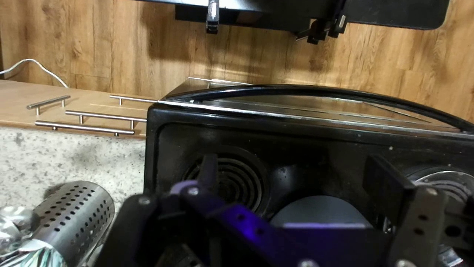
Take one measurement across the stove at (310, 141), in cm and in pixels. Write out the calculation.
Physical span ~ 22.6 cm
Endpoints: (307, 196), (314, 86)
Span in pixels = sqrt((314 - 307)**2 + (196 - 86)**2) = 110 px
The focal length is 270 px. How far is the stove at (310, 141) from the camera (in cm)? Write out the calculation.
Distance from the camera = focal length * physical span / span in pixels = 270 * 22.6 / 110 = 55.5 cm
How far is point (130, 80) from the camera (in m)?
1.39
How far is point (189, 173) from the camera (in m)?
0.51
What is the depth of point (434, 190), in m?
0.12
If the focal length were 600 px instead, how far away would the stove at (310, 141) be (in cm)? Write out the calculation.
Distance from the camera = focal length * physical span / span in pixels = 600 * 22.6 / 110 = 123.3 cm
